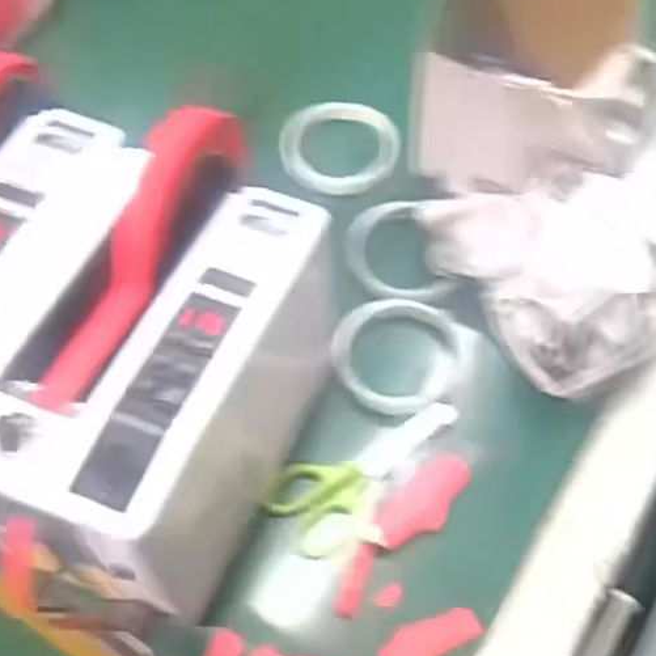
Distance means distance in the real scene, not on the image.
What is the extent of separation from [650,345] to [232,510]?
280mm

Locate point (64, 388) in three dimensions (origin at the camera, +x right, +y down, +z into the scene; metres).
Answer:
(-0.134, 0.031, 0.467)

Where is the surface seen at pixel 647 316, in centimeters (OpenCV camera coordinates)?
(20.3, -0.8, 55.5)

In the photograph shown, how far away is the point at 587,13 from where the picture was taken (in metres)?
0.675

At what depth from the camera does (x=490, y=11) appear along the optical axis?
0.696 m

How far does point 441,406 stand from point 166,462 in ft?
0.736

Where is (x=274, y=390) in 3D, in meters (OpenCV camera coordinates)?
(-0.033, 0.039, 0.548)

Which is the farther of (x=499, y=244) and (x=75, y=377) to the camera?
(x=499, y=244)

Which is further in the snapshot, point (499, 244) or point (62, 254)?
point (499, 244)

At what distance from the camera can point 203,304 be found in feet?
1.550

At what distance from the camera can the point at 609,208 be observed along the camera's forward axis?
0.561 meters

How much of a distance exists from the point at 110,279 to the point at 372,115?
31.1 cm

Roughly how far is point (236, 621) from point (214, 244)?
22.2cm

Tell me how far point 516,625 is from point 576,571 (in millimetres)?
49

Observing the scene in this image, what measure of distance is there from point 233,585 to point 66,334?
7.16 inches

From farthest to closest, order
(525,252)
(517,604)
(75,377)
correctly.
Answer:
1. (525,252)
2. (517,604)
3. (75,377)

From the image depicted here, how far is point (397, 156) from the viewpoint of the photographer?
702 mm

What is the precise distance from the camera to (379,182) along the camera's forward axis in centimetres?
69.1

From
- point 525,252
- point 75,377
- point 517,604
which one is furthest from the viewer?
point 525,252

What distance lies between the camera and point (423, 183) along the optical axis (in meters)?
0.692

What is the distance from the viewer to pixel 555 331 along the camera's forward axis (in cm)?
55.6

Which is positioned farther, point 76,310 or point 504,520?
point 504,520

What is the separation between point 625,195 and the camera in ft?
1.871
